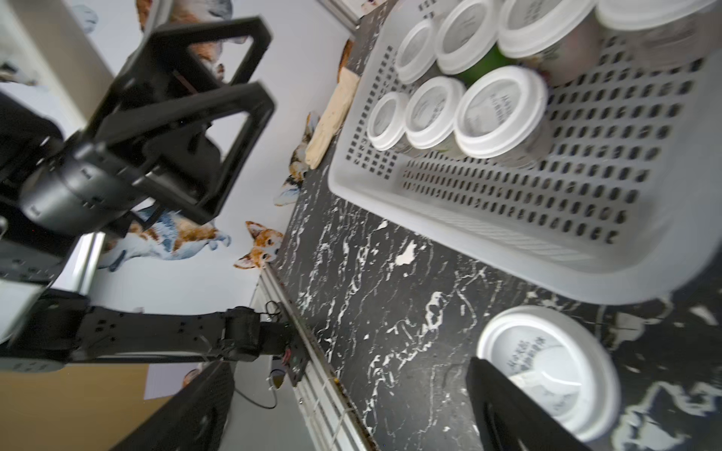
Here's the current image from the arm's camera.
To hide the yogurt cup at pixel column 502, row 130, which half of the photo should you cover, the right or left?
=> right
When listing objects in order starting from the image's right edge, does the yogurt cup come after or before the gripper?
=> before
